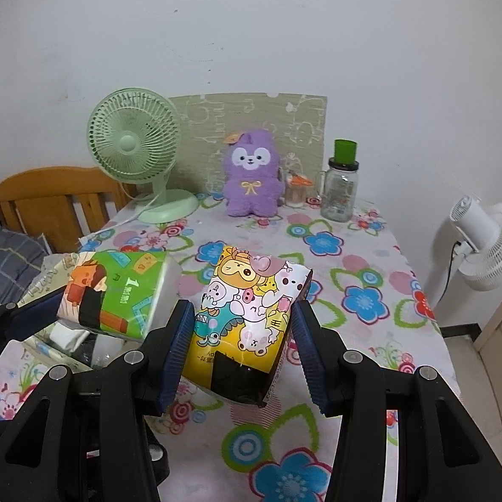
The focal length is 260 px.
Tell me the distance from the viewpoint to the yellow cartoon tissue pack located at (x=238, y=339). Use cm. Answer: About 11.2 cm.
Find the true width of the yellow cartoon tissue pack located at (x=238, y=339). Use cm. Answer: Probably around 4.3 cm.
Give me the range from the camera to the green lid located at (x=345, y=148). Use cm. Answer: Depth: 51.1 cm.
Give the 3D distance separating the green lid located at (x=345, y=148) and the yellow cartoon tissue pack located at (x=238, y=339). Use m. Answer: Best guess: 0.518 m.
